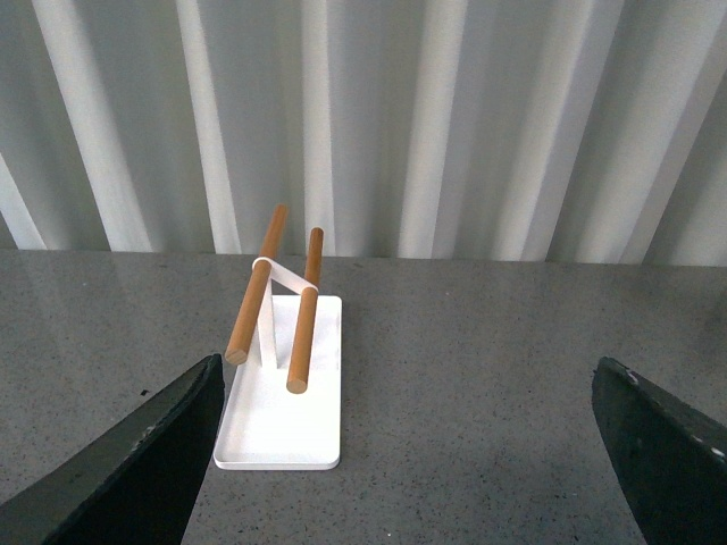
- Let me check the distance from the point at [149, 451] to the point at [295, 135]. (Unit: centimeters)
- The point at [149, 451] and the point at [295, 135] sit about 60.5 centimetres from each other.
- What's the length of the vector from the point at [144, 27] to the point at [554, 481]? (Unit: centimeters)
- In the real scene, the point at [144, 27] and the point at [554, 481] are separated by 67.2 centimetres, point to point.
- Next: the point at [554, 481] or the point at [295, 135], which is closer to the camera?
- Weighing the point at [554, 481] against the point at [295, 135] for camera distance, the nearer is the point at [554, 481].
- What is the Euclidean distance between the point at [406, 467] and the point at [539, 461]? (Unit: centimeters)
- The real-world distance between the point at [406, 467] and the point at [539, 461] is approximately 12.0 centimetres.
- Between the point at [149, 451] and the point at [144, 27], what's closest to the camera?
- For the point at [149, 451] versus the point at [144, 27], closer to the camera is the point at [149, 451].
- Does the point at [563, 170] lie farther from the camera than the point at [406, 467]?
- yes
